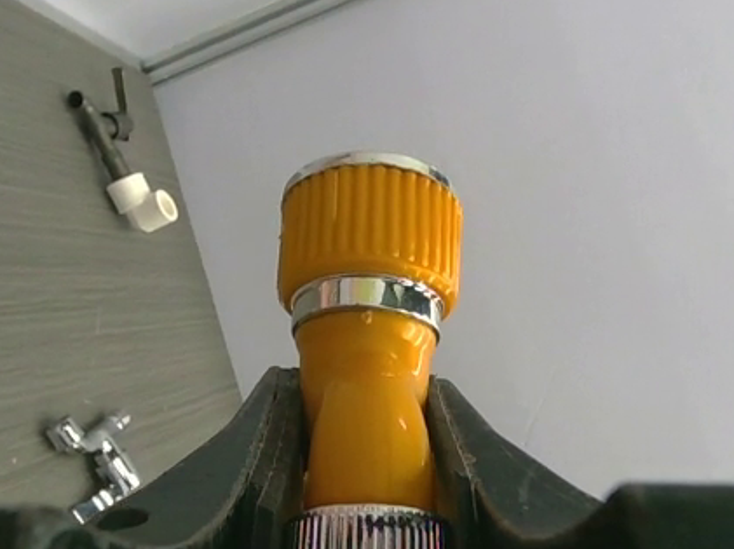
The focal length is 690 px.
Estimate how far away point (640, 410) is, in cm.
76.7
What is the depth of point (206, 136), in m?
0.885
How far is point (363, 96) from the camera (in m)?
0.845
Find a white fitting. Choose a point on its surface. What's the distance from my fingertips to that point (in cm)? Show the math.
Where the fingertips would meet: pixel (366, 385), depth ≈ 14.9 cm
White fitting: pixel (149, 210), depth ≈ 67.5 cm
Ahead = object depth − fingertip depth = 67.5 − 14.9 = 52.6 cm
Right of the fingertips ≈ -22.6 cm
Down from the fingertips ≈ -10.9 cm
Distance = √(ahead² + right² + down²) = √(52.6² + (-22.6)² + (-10.9)²) = 58.3 cm
